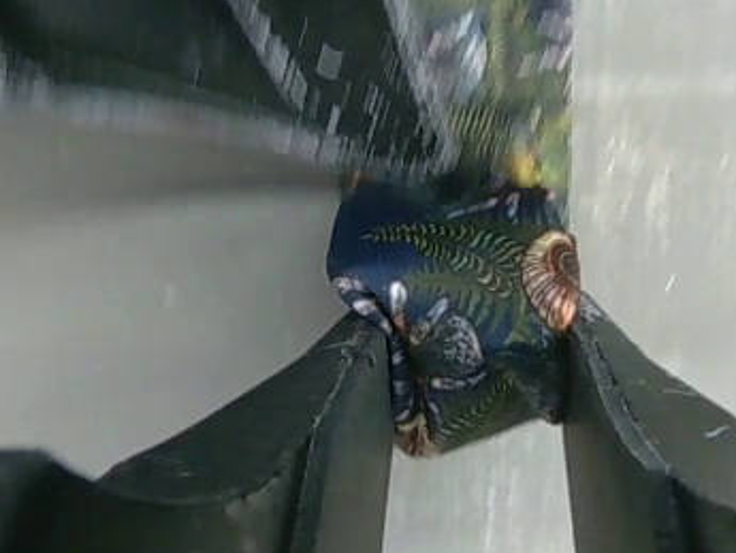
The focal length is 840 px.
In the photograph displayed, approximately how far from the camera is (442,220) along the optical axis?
0.448 feet

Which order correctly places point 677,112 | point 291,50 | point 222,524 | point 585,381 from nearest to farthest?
point 222,524
point 585,381
point 291,50
point 677,112

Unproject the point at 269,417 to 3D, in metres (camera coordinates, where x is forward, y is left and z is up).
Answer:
(0.093, 0.010, -0.015)

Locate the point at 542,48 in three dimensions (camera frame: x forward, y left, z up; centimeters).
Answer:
(17.2, -3.7, 4.9)

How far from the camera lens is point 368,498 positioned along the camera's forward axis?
0.12m

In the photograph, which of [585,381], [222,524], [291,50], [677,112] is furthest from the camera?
[677,112]

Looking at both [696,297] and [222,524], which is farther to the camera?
[696,297]

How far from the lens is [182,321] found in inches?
7.65

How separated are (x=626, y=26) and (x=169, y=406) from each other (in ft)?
0.44

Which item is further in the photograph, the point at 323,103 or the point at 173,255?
the point at 173,255

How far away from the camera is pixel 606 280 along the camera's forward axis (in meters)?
0.18

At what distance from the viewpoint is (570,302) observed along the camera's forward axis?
12.5 centimetres

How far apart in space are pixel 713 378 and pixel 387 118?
0.10 m

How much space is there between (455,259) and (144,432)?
0.338 feet

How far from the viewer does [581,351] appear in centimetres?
11.7

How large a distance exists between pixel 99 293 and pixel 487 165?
92mm

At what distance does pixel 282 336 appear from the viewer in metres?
0.19

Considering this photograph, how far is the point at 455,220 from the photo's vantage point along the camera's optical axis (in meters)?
0.14

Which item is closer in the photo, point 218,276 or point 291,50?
point 291,50

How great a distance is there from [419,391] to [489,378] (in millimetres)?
12

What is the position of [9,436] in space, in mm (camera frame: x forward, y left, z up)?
(202, 80, -36)

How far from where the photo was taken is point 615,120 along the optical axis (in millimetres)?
178

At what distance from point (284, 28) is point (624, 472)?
0.299ft
